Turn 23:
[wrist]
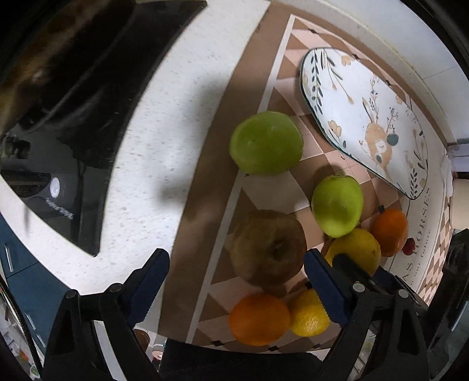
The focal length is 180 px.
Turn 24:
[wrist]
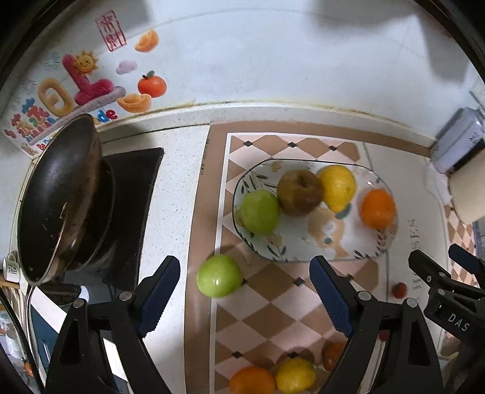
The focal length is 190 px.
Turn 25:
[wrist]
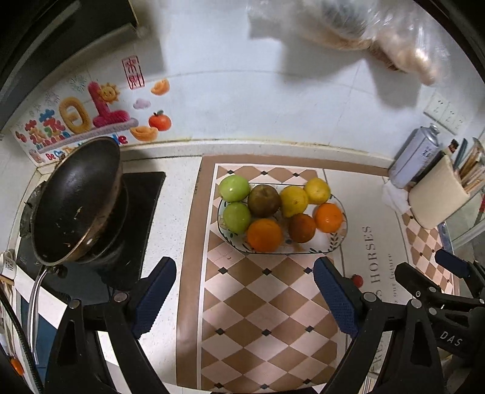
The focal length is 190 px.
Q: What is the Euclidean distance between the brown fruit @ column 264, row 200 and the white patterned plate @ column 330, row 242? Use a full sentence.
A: The actual distance between the brown fruit @ column 264, row 200 and the white patterned plate @ column 330, row 242 is close to 16.8 cm.
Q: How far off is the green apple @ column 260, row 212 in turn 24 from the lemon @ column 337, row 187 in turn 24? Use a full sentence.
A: The straight-line distance between the lemon @ column 337, row 187 in turn 24 and the green apple @ column 260, row 212 in turn 24 is 11.1 cm.
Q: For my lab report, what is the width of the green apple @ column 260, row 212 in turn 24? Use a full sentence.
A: The width of the green apple @ column 260, row 212 in turn 24 is 4.9 cm.
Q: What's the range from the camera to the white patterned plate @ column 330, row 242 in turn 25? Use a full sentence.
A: Measured from the camera, the white patterned plate @ column 330, row 242 in turn 25 is 35.3 cm away.
